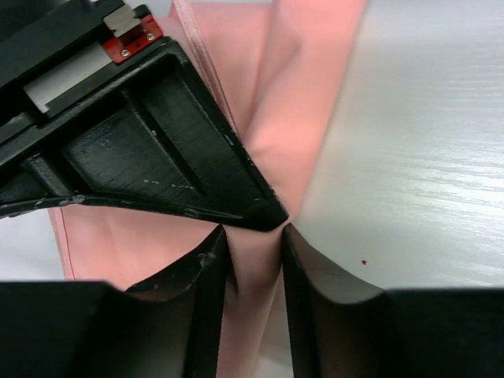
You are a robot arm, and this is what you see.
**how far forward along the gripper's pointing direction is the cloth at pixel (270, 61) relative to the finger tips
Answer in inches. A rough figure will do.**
3 in

